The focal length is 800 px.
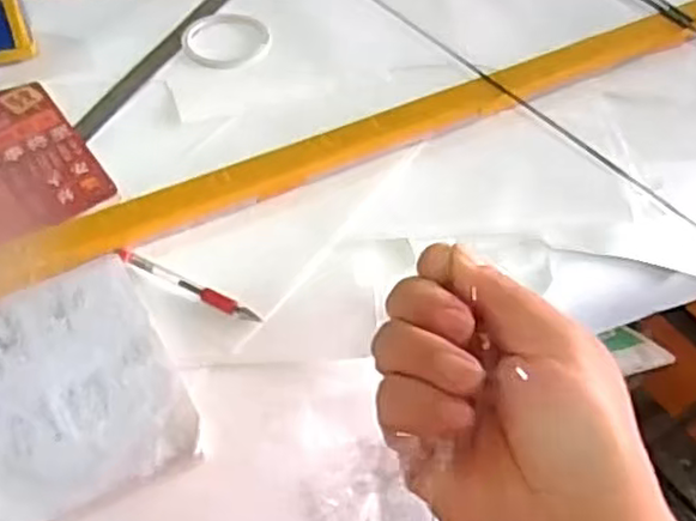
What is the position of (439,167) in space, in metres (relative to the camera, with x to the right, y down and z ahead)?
(0.079, -0.082, 0.690)

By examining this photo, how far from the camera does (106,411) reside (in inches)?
20.51

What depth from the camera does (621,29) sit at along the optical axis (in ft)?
2.701

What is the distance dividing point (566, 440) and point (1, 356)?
43.6 cm

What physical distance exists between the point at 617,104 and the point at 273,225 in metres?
0.359

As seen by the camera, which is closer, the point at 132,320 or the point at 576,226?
the point at 132,320

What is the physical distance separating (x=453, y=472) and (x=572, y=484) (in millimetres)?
41

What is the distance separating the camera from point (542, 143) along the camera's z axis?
2.323 ft

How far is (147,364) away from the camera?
21.44 inches

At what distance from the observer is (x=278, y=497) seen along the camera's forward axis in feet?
1.733

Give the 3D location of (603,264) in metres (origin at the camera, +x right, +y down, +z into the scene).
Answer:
(0.204, 0.002, 0.639)

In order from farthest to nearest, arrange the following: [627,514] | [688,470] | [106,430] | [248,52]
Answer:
[688,470]
[248,52]
[106,430]
[627,514]

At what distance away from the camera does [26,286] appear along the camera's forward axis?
602 millimetres

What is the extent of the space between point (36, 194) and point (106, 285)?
4.89 inches

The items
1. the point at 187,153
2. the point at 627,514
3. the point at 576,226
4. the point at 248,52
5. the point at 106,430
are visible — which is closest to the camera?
the point at 627,514

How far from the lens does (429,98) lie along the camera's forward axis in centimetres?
74.1

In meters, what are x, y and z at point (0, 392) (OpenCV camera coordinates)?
(-0.227, 0.085, 0.537)

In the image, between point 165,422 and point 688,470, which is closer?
point 165,422

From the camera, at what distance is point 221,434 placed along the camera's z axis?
53.2cm

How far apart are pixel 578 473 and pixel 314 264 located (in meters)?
0.387

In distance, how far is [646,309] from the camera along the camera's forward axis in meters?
0.694

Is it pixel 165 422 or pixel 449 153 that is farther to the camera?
pixel 449 153

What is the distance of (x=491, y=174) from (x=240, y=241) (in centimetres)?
22.5
